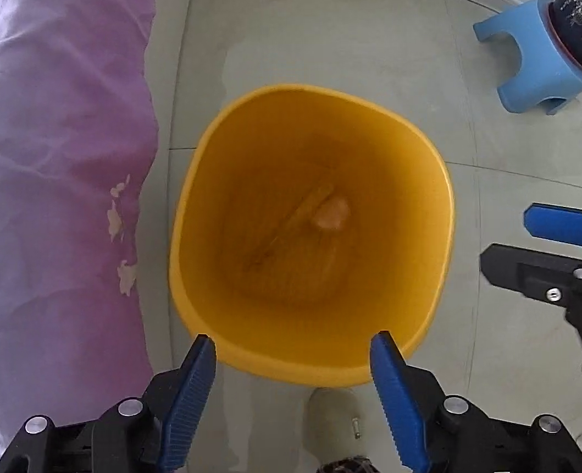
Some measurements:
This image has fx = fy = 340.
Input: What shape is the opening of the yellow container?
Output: A rounded square
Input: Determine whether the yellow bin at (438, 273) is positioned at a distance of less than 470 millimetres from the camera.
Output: Yes.
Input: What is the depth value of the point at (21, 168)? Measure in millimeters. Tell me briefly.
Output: That's 129 millimetres.
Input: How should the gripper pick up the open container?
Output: Grip it gently by the rim
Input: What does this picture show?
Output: A robot gripper is above a yellow-orange plastic container on a tiled floor, with purple material on the left and part of a blue plastic object at the top right.
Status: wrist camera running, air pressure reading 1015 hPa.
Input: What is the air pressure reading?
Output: 1015 hPa
